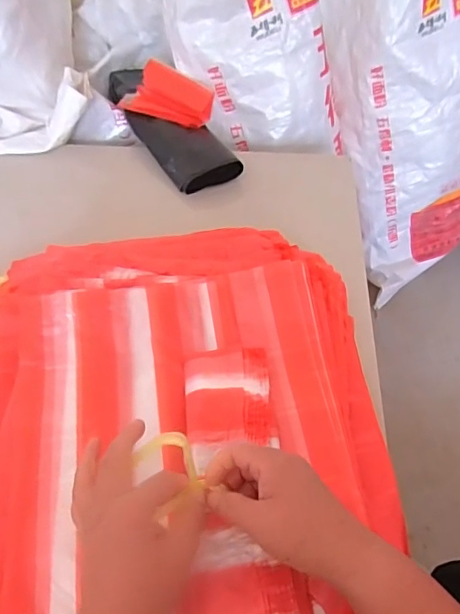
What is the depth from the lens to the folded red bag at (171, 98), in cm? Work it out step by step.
Edges: (122, 98), (208, 122)
Actual size across the line of sight ≈ 14.5 cm
Size in pixels = √((208 − 122)² + (122 − 98)²) = 89 px
Focal length ≈ 480 px
Distance = focal length × actual size ÷ size in pixels = 480 × 14.5 ÷ 89 = 78.2 cm
